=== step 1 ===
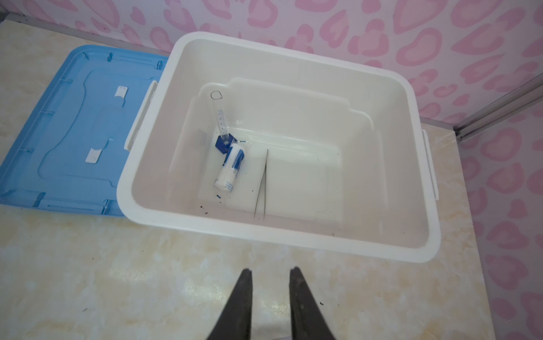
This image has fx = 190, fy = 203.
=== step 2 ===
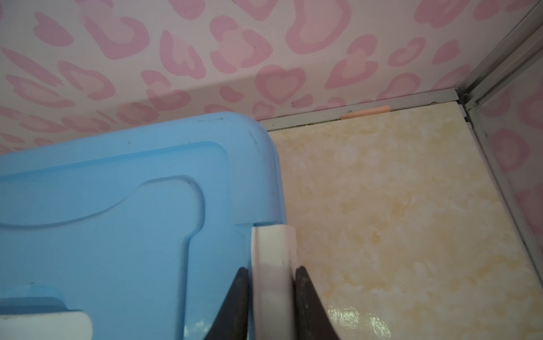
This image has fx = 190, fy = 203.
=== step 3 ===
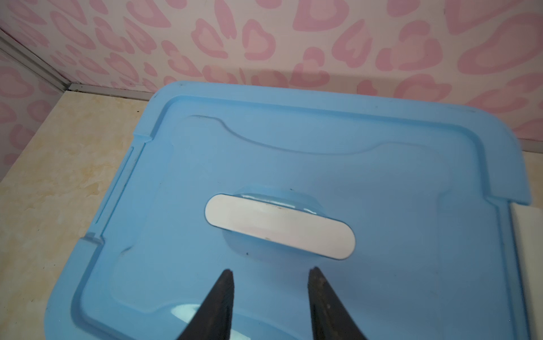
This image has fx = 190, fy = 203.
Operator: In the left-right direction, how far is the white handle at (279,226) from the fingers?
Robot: Right 0.9 cm
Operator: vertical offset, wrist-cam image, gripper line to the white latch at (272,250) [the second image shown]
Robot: Up 1.2 cm
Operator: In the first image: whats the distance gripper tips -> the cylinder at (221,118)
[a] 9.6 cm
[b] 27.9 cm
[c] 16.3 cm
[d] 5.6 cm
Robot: b
